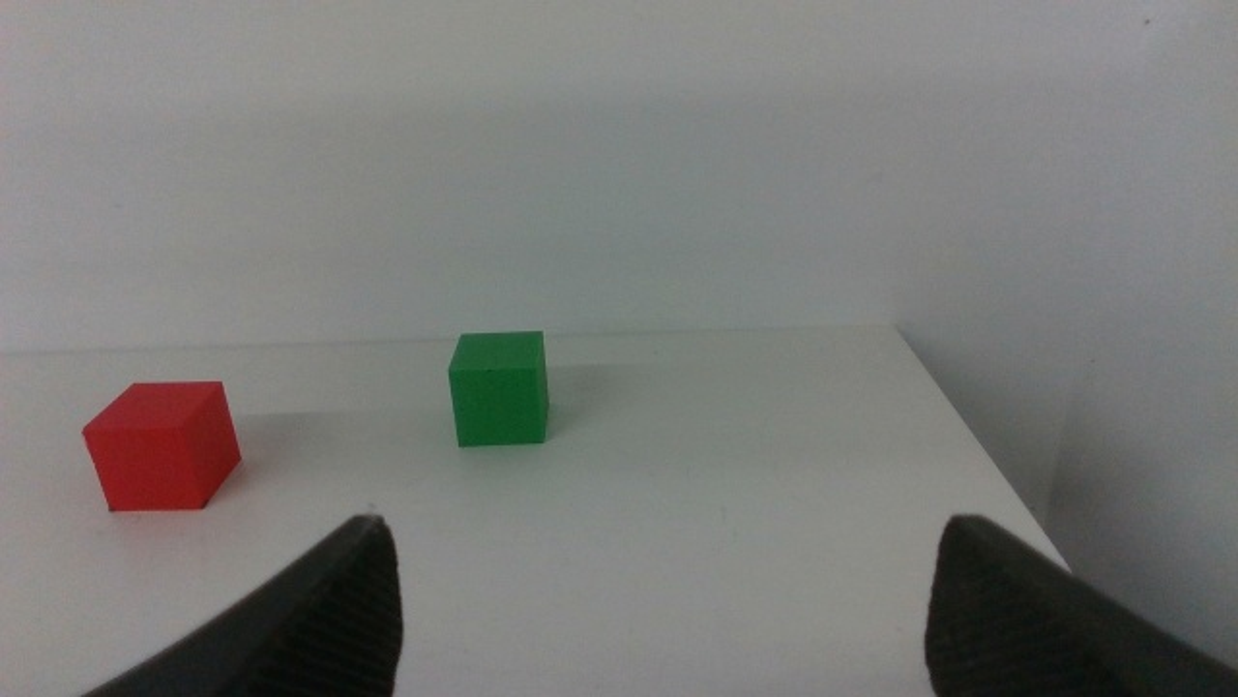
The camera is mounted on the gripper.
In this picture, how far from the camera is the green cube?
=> Its depth is about 0.50 meters.
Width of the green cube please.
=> 0.05 meters wide.
